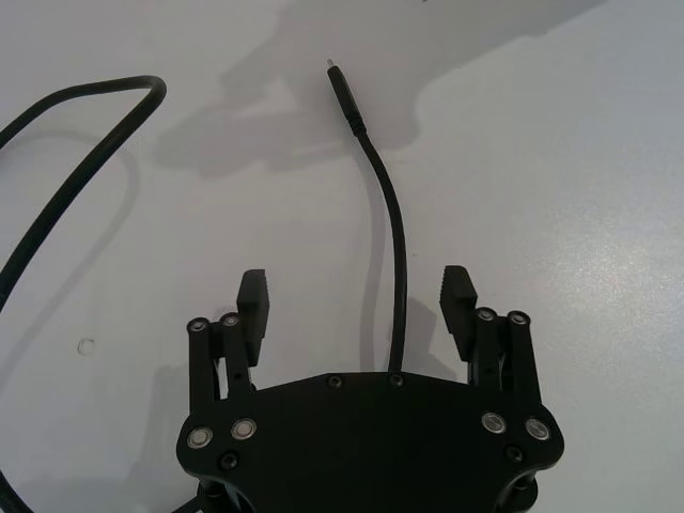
Q1. I'm trying to figure out if the surface at [53, 330] or the surface at [466, 337] is closer to the camera. Which?
A1. The surface at [53, 330] and the surface at [466, 337] differ in depth, and the closer of them is the surface at [466, 337].

Q2. the surface at [322, 206] further from lens than the surface at [265, 398]
A2. Yes.

Q3. How far away from the viewer does the surface at [250, 135] sit?
A3. The scene depth at the surface at [250, 135] is 0.242 m.

Q4. How far off is the surface at [583, 300] from whoever took this picture?
A4. The camera is separated from the surface at [583, 300] by 0.211 m.

Q5. Estimate how far from the lens the surface at [368, 220] is.
A5. In camera coordinates, the surface at [368, 220] has a depth of 0.227 m.

